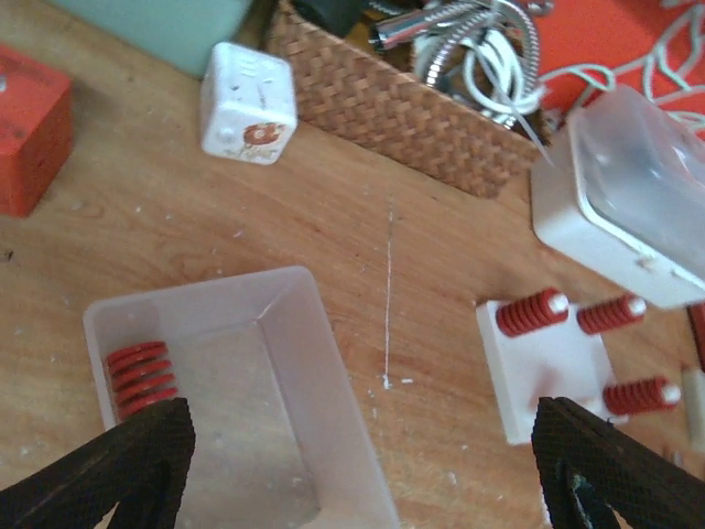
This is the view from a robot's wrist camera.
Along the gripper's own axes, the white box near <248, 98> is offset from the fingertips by 7.6 centimeters left, 5.2 centimeters up and 22.8 centimeters forward.
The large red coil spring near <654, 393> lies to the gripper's right.
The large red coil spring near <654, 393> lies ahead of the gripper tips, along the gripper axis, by 22.1 centimeters.
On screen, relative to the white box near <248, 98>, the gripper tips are lower.
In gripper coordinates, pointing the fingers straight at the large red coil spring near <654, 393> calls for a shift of 25.6 centimeters right and 18.8 centimeters down.
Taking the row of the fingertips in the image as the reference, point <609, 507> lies below it.
